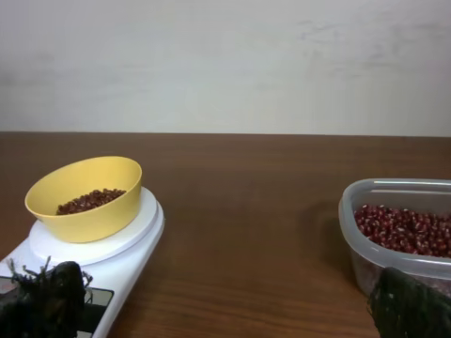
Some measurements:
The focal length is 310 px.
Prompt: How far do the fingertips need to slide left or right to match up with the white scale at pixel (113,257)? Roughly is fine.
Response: I'd say 5 inches to the left.

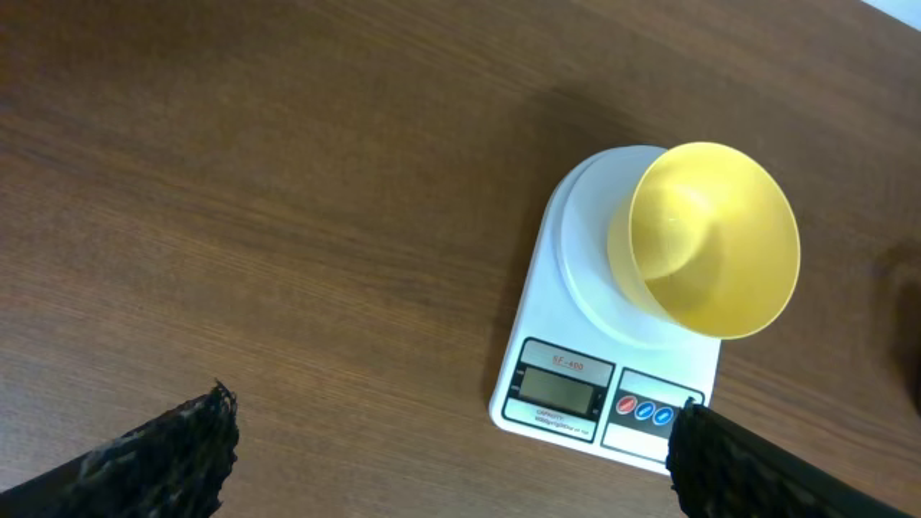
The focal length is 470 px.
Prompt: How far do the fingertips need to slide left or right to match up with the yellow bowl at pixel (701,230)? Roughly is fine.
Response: I'd say 7 inches to the right.

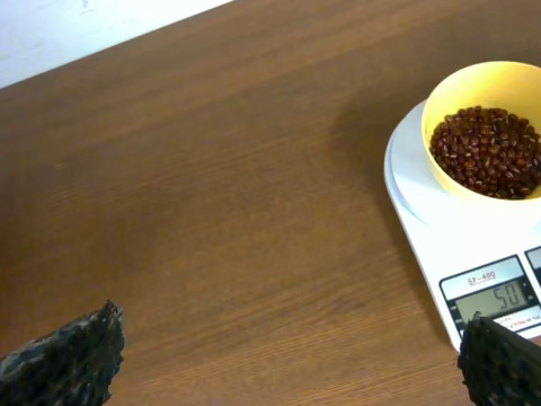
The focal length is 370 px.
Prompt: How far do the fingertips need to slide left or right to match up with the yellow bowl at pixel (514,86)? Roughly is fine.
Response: I'd say 7 inches to the right.

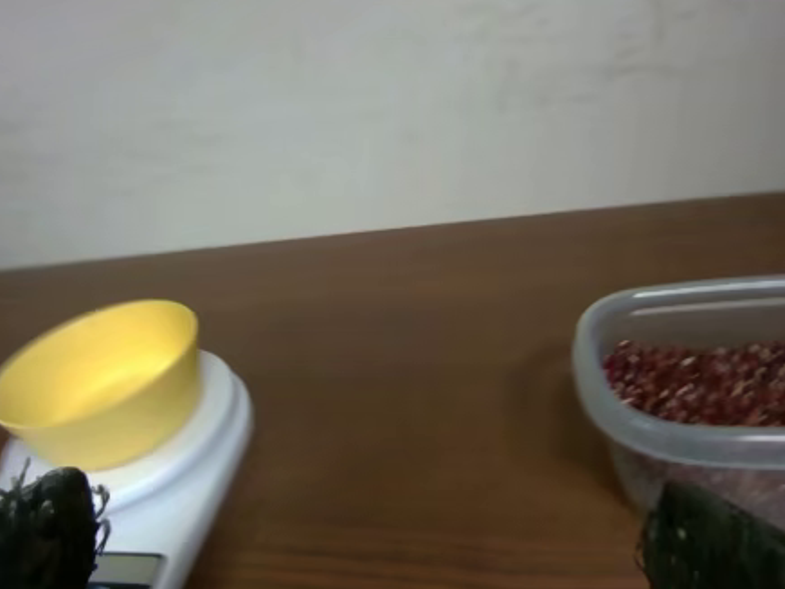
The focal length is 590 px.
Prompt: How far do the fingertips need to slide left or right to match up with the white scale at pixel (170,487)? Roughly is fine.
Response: I'd say 5 inches to the left.

